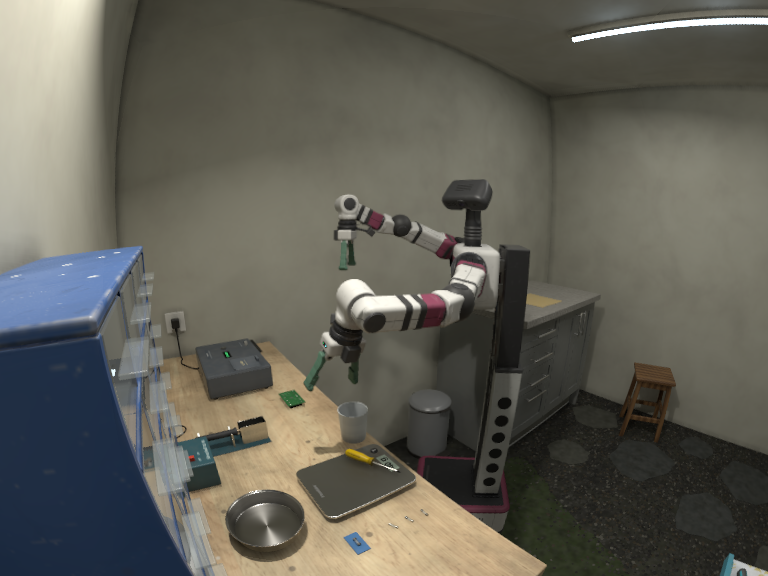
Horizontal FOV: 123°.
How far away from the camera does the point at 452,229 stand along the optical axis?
2105mm

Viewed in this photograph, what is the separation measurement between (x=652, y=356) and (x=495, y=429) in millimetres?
1828

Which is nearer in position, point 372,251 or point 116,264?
point 116,264

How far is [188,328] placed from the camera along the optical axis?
4.358 ft

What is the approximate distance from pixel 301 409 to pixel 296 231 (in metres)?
0.833

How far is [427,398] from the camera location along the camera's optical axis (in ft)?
6.433

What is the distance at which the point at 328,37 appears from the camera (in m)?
1.422

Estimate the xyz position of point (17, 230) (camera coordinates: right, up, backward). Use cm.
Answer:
(-42.0, 6.6, -25.0)

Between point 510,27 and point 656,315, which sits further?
point 656,315

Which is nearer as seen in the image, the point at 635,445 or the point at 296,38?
the point at 296,38

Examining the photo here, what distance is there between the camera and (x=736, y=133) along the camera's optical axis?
4.529ft

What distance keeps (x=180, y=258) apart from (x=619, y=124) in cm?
297.6

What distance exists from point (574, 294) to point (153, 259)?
2.459 m

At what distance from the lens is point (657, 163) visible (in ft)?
6.374

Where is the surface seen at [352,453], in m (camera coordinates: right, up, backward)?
(-0.071, -0.375, -0.750)

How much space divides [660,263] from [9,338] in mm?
2918

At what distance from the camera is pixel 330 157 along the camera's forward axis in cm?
157.0

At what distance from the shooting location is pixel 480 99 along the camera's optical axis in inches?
81.64

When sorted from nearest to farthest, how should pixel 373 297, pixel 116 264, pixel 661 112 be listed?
pixel 116 264 → pixel 373 297 → pixel 661 112

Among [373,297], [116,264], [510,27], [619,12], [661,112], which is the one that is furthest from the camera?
[661,112]

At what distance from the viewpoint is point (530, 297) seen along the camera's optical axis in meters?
2.147

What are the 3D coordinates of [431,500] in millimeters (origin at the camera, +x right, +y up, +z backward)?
(98, -438, -643)

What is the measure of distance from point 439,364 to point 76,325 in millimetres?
2227
